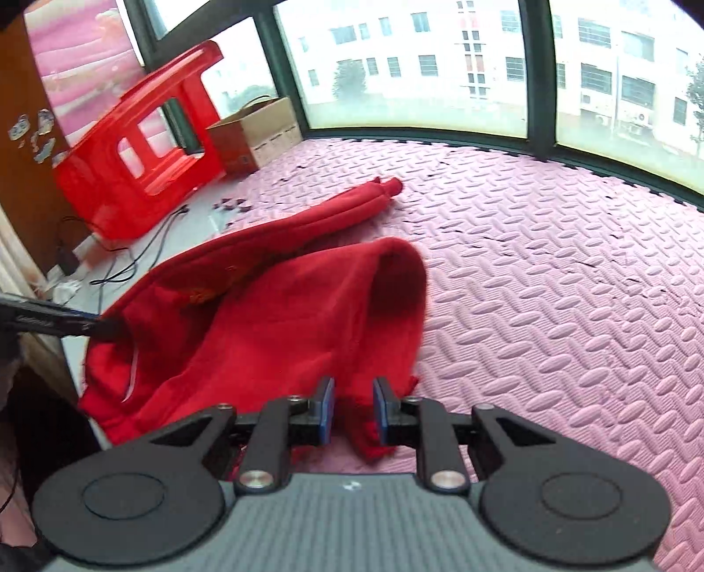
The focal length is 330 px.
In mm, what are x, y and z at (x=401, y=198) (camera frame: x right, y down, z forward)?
(73, -155, 457)

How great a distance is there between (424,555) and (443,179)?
1.685 ft

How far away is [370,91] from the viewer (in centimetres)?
63.5

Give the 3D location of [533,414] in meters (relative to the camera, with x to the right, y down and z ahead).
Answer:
(0.136, 0.082, 0.208)

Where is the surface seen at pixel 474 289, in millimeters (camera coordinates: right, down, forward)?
(122, -15, 307)

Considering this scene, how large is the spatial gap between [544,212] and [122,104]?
2.782 feet

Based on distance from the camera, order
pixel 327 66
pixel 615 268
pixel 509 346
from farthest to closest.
pixel 327 66
pixel 615 268
pixel 509 346

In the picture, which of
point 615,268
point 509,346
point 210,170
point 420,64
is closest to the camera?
point 509,346

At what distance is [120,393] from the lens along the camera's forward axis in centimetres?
23.9

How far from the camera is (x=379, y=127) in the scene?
684 mm

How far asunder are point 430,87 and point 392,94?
95 mm

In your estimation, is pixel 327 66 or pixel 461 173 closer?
pixel 461 173

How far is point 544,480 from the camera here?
50 millimetres

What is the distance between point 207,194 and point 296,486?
789mm

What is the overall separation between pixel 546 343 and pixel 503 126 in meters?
0.498

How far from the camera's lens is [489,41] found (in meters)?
0.411

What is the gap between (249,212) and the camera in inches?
21.39

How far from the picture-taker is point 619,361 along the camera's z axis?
8.29 inches

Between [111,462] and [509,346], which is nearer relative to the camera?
[111,462]

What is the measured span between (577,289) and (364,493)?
32.1cm

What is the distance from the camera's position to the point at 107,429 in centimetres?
23.1

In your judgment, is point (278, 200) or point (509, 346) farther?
point (278, 200)

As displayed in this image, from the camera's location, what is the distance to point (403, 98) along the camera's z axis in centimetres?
60.7
